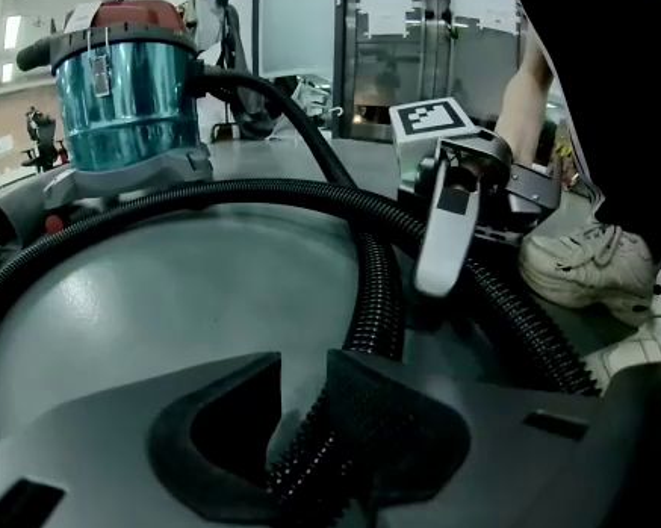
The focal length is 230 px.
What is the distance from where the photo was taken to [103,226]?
260 mm

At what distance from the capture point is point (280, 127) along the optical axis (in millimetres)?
1749

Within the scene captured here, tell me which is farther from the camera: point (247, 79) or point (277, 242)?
point (247, 79)

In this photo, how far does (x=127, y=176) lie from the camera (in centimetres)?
28.9

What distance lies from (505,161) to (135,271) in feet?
1.260

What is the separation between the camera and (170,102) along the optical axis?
30.4 centimetres

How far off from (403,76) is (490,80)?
0.744 metres

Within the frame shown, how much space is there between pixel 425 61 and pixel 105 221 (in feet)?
7.570

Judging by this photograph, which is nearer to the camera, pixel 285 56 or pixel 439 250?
pixel 439 250

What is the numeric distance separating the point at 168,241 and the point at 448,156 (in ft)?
1.143

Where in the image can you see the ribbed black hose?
(374, 288)

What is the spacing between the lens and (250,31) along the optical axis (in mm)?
1536

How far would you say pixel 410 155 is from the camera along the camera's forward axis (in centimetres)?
18.6

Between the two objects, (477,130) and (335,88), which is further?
(335,88)

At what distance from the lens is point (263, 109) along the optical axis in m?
1.758

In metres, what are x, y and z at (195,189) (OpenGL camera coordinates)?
(-0.206, 0.113, -0.302)

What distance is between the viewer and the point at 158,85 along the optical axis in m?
0.266

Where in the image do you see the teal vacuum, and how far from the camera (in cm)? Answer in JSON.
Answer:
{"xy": [123, 108], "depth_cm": 23.8}

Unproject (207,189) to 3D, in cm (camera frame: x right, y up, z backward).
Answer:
(-18.4, 11.1, -30.3)
